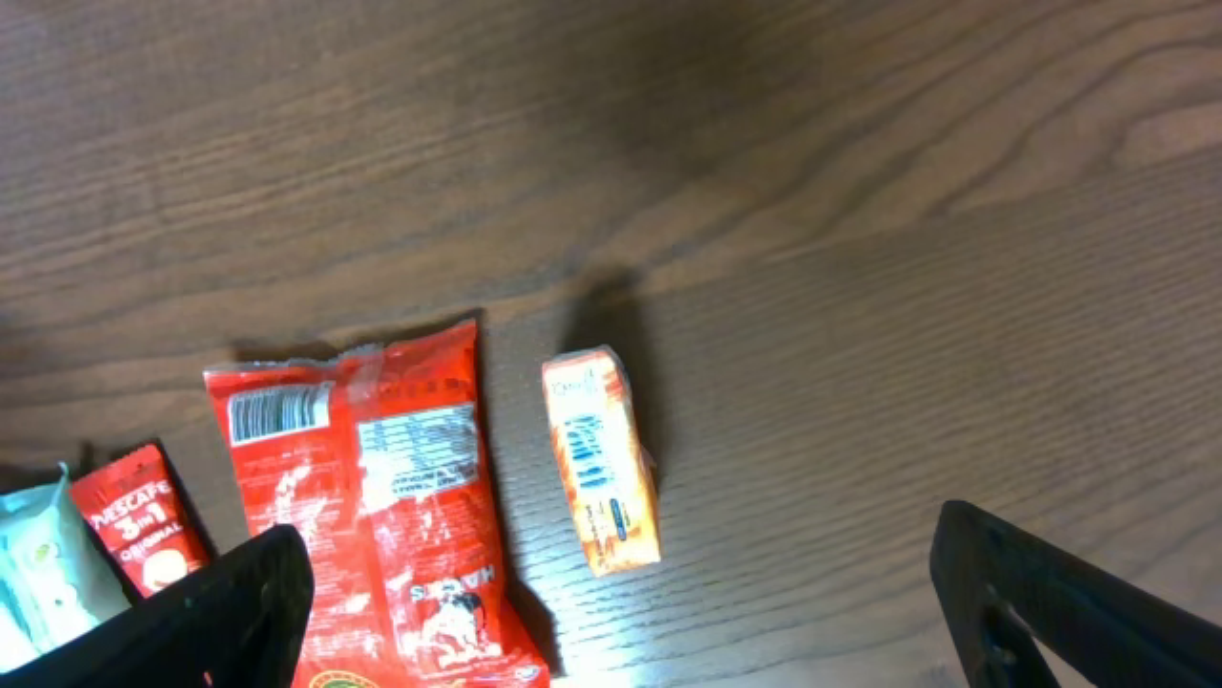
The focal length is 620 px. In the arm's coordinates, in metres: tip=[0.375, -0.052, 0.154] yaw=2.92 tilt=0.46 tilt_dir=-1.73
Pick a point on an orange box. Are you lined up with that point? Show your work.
Orange box: at (596, 446)
Where the gripper would land: (618, 456)
Offset right in the image ≈ -0.008 m
Offset up in the image ≈ 0.003 m
Image right, in the arm's axes = (cos(yaw), sin(yaw)) = (cos(2.92), sin(2.92)) = (-0.976, 0.220)
Image up, in the arm's axes = (-sin(yaw), cos(yaw)) = (-0.220, -0.976)
Move = offset right × image right + offset up × image up = -0.008 × (-0.976, 0.220) + 0.003 × (-0.220, -0.976) = (0.007, -0.005) m
New position = tip + move = (0.375, -0.052) + (0.007, -0.005) = (0.382, -0.057) m
Distance to move = √(0.007² + (-0.005)²) = 0.009 m
Lined up (within 0.02 m)? 0.009 < 0.02, so yes
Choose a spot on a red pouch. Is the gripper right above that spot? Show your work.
Red pouch: at (125, 497)
Where the gripper would land: (618, 456)
Offset right in the image ≈ -0.209 m
Offset up in the image ≈ -0.025 m
Image right, in the arm's axes = (cos(yaw), sin(yaw)) = (cos(2.92), sin(2.92)) = (-0.976, 0.220)
Image up, in the arm's axes = (-sin(yaw), cos(yaw)) = (-0.220, -0.976)
Move = offset right × image right + offset up × image up = -0.209 × (-0.976, 0.220) + (-0.025) × (-0.220, -0.976) = (0.209, -0.022) m
New position = tip + move = (0.375, -0.052) + (0.209, -0.022) = (0.584, -0.074) m
Distance to move = √(0.209² + (-0.022)²) = 0.210 m
Lined up (within 0.02 m)? 0.210 ≥ 0.02, so no
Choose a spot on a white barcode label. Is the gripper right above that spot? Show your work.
White barcode label: at (273, 411)
Where the gripper would land: (618, 456)
Offset right in the image ≈ -0.132 m
Offset up in the image ≈ 0.012 m
Image right, in the arm's axes = (cos(yaw), sin(yaw)) = (cos(2.92), sin(2.92)) = (-0.976, 0.220)
Image up, in the arm's axes = (-sin(yaw), cos(yaw)) = (-0.220, -0.976)
Move = offset right × image right + offset up × image up = -0.132 × (-0.976, 0.220) + 0.012 × (-0.220, -0.976) = (0.126, -0.041) m
New position = tip + move = (0.375, -0.052) + (0.126, -0.041) = (0.501, -0.093) m
Distance to move = √(0.126² + (-0.041)²) = 0.133 m
Lined up (within 0.02 m)? 0.133 ≥ 0.02, so no
